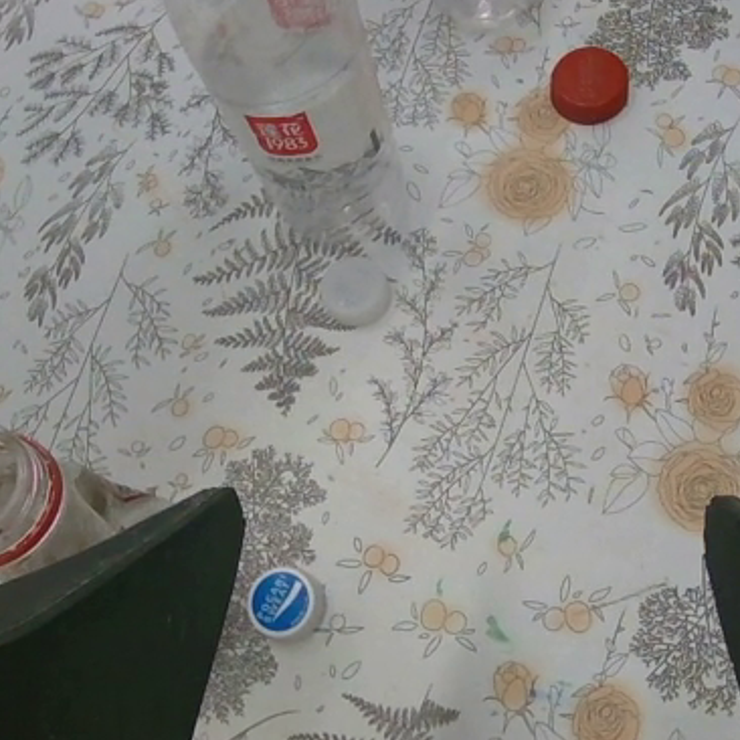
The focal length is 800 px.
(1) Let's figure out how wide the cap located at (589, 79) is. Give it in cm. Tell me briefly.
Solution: In reality, the cap located at (589, 79) is 3.9 centimeters wide.
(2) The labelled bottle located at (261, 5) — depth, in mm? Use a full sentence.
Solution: In camera coordinates, the labelled bottle located at (261, 5) has a depth of 263 millimeters.
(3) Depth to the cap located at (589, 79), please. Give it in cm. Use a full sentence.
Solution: From the viewpoint of this photo, the cap located at (589, 79) is 40.0 centimeters away.
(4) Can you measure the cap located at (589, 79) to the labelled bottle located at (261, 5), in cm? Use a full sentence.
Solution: As the crow flies, the cap located at (589, 79) to the labelled bottle located at (261, 5) is 19.0 centimeters.
